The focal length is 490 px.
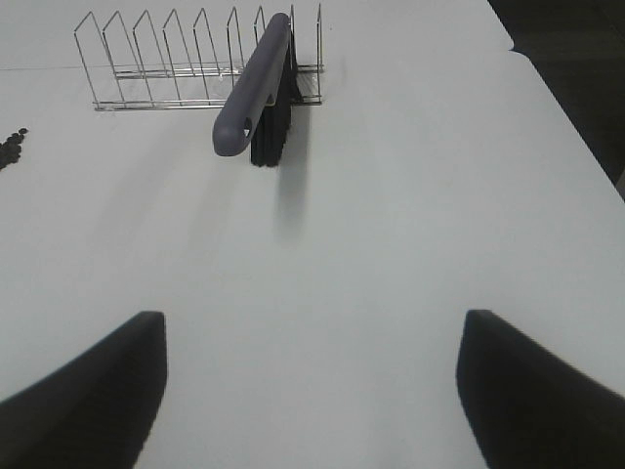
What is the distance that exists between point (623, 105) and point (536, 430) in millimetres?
2370

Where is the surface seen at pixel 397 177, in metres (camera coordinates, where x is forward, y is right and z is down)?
(0.543, 0.095, -0.045)

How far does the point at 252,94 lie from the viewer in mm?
438

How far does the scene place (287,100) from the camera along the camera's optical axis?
23.72 inches

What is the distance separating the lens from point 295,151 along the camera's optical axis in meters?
0.578

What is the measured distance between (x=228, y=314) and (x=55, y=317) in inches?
5.84

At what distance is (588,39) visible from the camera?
2.424 meters

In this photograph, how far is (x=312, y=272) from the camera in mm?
453

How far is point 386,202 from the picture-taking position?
0.516 m

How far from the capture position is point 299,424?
0.357 metres

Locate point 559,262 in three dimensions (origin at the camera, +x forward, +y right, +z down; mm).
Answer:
(456, 228, 41)

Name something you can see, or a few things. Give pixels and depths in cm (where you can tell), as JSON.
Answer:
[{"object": "wire rack", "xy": [146, 60]}, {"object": "brush", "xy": [258, 84], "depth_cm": 45.9}]

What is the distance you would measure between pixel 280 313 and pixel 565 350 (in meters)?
0.233

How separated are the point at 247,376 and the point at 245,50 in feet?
1.730

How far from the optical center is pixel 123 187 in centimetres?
54.0

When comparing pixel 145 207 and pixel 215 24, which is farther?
pixel 215 24

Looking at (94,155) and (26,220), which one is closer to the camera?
(26,220)

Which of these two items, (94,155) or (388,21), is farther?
(388,21)
